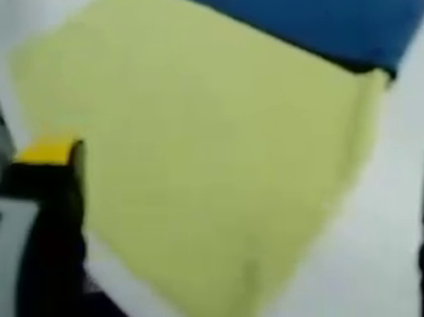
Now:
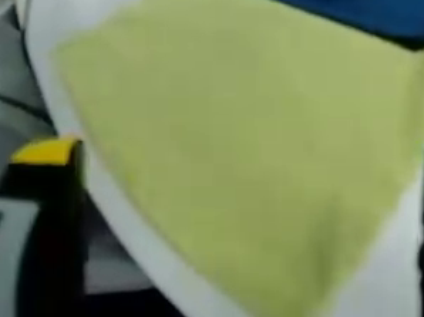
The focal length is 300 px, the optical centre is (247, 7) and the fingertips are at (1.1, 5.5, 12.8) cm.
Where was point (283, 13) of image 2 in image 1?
[228, 27]
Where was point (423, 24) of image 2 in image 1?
[368, 46]
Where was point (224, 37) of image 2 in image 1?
[168, 50]
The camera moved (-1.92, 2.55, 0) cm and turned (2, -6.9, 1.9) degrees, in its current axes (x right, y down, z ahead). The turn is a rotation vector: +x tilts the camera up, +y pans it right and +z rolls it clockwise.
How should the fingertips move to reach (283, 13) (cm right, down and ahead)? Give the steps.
Match in image 1: (228, 27)
Lens distortion: small
Without the rotation = (228, 27) rotated by (-2, 6.9, -1.9) degrees = (265, 38)
Parallax in y = 38 − 13 = 25 px
Pixels from centre = 38 − 7 = 31 px
Depth = (focal length × move down − pixels from centre × move ahead) ÷ parallax = (300 × 2.55 − 31 × 0) ÷ 25 = (765 − 0) ÷ 25 = 765 ÷ 25 = 30.6 cm
Right of the camera = (x − centre x) × depth ÷ focal length = (283 − 247) × 30.6 ÷ 300 = 3.7 cm
Down from the camera = (y − centre y) × depth ÷ focal length = (13 − 7) × 30.6 ÷ 300 = 0.6 cm
Offset = (right, down, depth) − fingertips = (3.7, 0.6, 30.6) − (1.1, 5.5, 12.8) = (2.6, -4.9, 17.8) cm
Is that point where the fingertips would close? no
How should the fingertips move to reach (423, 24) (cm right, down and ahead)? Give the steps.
Match in image 1: (368, 46)
Lens distortion: noticeable, but triangulation still works here
Without the rotation = (368, 46) rotated by (-2, 6.9, -1.9) degrees = (415, 54)
Parallax in y = 54 − 24 = 30 px
Pixels from centre = 54 − 7 = 47 px
Depth = (focal length × move down − pixels from centre × move ahead) ÷ parallax = (300 × 2.55 − 47 × 0) ÷ 30 = (765 − 0) ÷ 30 = 765 ÷ 30 = 25.5 cm
Right of the camera ≈ 17.0 cm
Down from the camera ≈ 1.7 cm
Offset = (right, down, depth) − fingertips = (17.0, 1.7, 25.5) − (1.1, 5.5, 12.8) = (15.9, -3.8, 12.7) cm
Is that point where the fingertips would close? no
